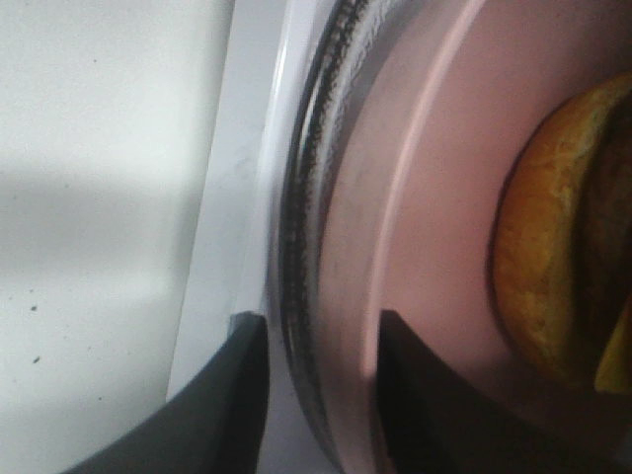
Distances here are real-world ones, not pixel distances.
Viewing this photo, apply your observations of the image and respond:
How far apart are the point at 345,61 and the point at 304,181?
0.028 m

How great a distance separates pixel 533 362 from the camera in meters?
0.164

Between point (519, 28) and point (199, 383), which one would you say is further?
point (519, 28)

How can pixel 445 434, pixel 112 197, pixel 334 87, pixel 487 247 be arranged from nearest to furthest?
pixel 445 434 → pixel 334 87 → pixel 112 197 → pixel 487 247

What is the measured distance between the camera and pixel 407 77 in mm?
93

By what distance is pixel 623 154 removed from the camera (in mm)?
137

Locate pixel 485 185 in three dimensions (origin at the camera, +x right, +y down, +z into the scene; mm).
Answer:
(54, -11, 157)

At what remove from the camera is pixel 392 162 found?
87mm

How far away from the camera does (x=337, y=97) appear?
11.1 centimetres

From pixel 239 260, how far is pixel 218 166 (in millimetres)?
27

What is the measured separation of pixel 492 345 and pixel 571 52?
10.0cm

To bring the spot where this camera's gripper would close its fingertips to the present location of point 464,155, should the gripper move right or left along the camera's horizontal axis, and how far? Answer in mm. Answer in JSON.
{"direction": "right", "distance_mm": 45}

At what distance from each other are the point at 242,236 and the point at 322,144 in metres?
0.029

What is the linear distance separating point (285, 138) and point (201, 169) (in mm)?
44

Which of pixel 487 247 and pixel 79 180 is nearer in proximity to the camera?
pixel 79 180

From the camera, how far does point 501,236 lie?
159mm

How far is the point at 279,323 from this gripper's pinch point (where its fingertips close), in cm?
1.2

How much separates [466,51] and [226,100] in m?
0.067

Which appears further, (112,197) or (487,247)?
(487,247)

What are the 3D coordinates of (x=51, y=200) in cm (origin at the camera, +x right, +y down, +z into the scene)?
(-6.7, -0.5, 12.6)

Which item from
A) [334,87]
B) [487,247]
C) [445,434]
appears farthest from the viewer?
[487,247]

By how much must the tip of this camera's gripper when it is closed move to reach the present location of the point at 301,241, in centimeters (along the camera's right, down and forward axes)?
(-0.4, -2.6, -0.4)

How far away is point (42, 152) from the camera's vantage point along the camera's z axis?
0.399 ft

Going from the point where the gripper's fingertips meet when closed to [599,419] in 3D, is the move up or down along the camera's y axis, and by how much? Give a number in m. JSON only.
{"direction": "down", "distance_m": 0.043}

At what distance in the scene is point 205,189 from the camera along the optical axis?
0.136 metres

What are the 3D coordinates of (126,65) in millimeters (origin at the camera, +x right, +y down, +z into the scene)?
(-49, -40, 129)

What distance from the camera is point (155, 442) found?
0.065m
